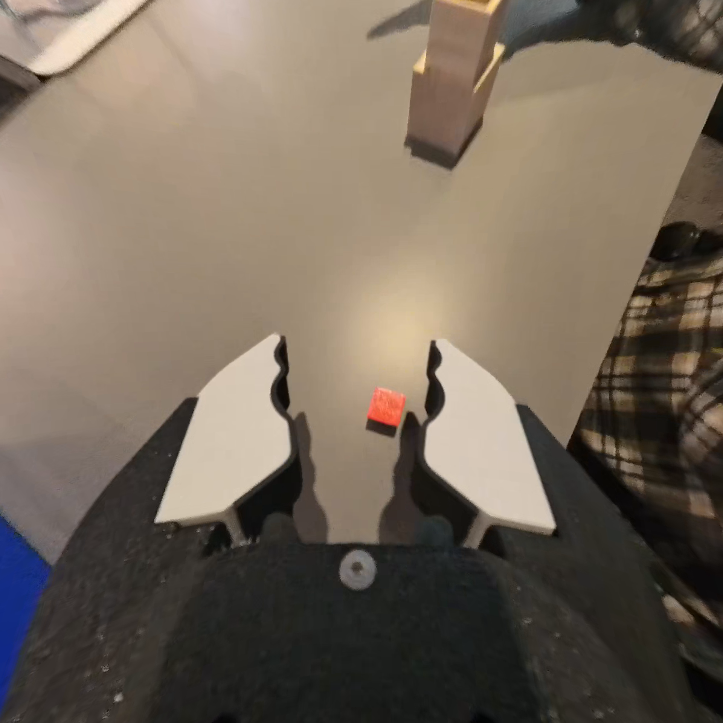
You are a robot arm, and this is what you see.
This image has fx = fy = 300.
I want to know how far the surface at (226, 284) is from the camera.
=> The surface at (226, 284) sits about 242 millimetres away.
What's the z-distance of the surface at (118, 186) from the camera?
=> Roughly 273 millimetres from the viewpoint.
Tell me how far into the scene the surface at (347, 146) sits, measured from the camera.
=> The depth is 273 millimetres.
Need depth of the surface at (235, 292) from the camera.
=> The surface at (235, 292) sits about 240 millimetres away.
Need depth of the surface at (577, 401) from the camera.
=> I'd estimate 205 millimetres.
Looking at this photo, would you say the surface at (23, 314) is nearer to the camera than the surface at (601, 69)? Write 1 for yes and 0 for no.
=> 1
